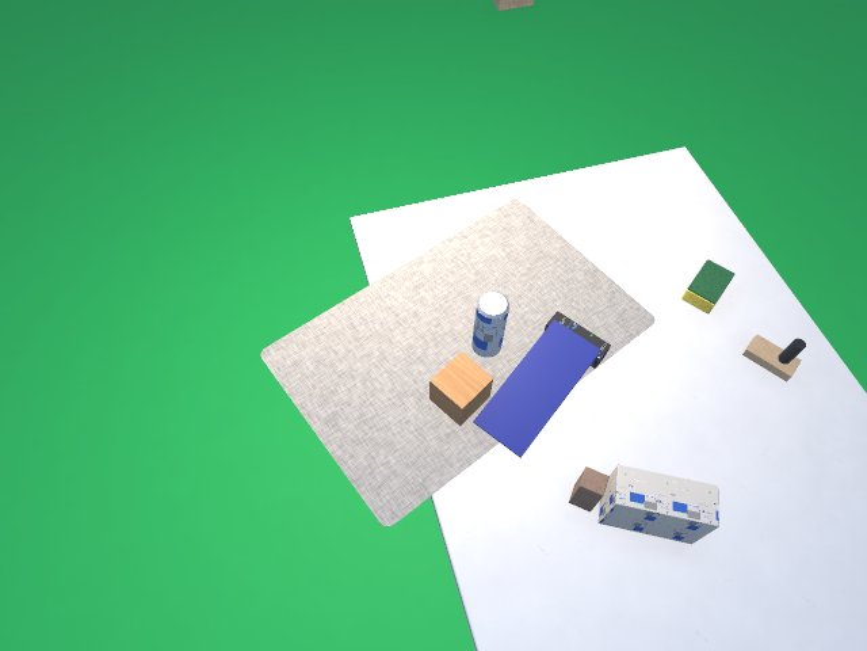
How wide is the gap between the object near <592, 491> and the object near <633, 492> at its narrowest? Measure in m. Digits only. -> 0.006
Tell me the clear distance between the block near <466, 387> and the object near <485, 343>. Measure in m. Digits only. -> 0.045
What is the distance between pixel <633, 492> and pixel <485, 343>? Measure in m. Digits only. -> 0.333
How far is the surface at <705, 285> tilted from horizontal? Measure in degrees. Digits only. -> 0
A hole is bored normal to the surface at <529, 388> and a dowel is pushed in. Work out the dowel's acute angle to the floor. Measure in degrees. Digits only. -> 81
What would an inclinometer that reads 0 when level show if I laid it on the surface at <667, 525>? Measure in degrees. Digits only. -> 90
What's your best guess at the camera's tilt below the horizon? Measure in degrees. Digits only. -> 58
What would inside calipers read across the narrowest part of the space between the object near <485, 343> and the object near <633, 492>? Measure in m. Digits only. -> 0.278
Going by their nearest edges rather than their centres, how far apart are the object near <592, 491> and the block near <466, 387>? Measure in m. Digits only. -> 0.194
